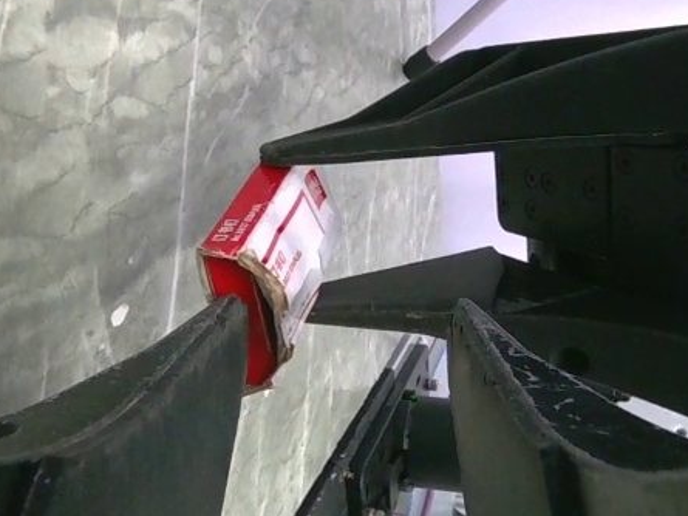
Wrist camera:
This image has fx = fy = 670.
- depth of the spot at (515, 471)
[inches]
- about 2.9 inches
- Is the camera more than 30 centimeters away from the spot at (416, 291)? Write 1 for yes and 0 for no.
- 0
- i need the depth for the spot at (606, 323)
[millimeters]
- about 157 millimeters
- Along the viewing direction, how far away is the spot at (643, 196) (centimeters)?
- about 16.5 centimeters
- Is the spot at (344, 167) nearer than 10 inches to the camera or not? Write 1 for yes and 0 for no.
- 0
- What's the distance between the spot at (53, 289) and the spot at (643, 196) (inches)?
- about 5.8 inches
